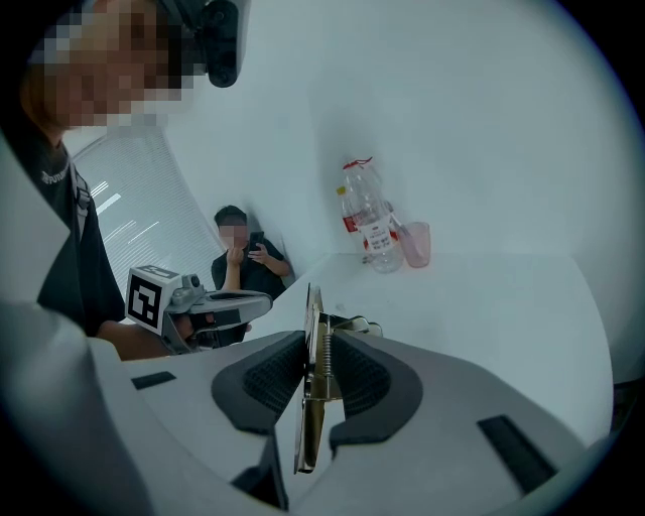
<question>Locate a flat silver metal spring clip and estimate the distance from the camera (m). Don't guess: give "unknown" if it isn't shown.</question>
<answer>[310, 388], 0.079m</answer>
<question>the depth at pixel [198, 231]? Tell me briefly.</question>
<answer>Estimated at 0.946m.</answer>
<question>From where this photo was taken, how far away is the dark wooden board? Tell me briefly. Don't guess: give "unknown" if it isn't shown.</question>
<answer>unknown</answer>
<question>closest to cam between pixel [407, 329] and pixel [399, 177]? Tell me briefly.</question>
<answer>It's pixel [407, 329].</answer>
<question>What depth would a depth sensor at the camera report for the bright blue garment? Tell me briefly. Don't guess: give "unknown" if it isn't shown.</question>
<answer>unknown</answer>
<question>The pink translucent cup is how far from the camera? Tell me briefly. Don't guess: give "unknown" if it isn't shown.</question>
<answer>Estimated at 0.331m.</answer>
